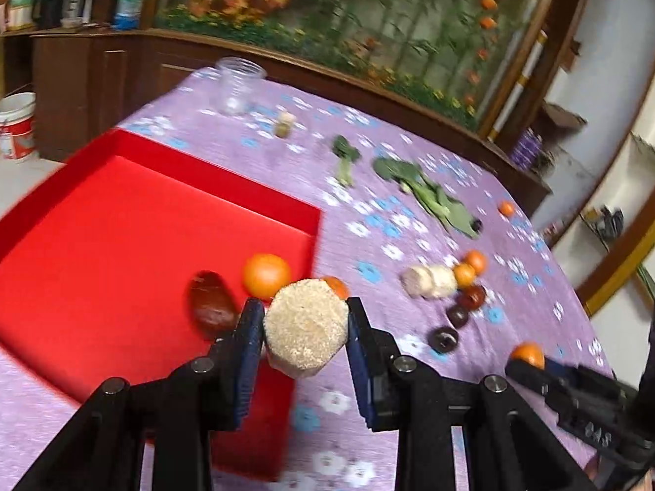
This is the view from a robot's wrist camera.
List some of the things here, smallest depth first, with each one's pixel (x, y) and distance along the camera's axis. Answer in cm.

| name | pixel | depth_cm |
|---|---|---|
| dark purple round fruit | [443, 340] | 23.4 |
| dark purple round fruit | [458, 315] | 26.3 |
| dark purple round fruit | [472, 297] | 28.2 |
| clear glass jar | [239, 77] | 42.5 |
| green leafy vegetable | [432, 197] | 46.2 |
| green broccoli | [348, 154] | 47.7 |

